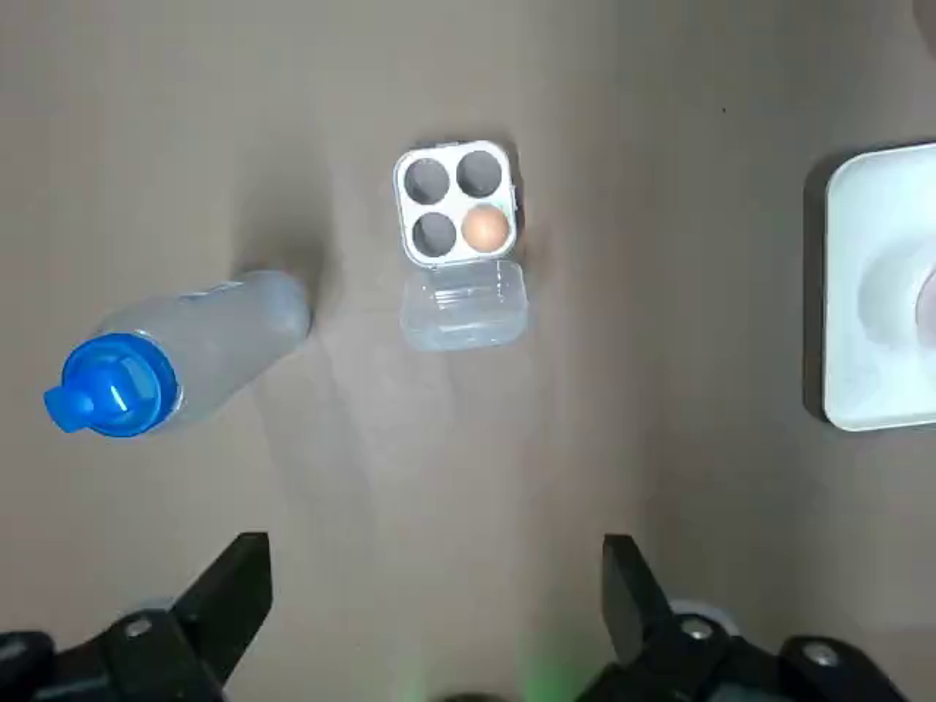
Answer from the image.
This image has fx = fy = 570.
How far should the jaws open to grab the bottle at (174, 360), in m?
Roughly 0.084m.
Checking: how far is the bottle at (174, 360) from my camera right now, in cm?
Around 34.1cm.
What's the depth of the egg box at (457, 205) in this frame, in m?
Looks like 0.504m.
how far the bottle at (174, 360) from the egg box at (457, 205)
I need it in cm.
I get 27.1cm.
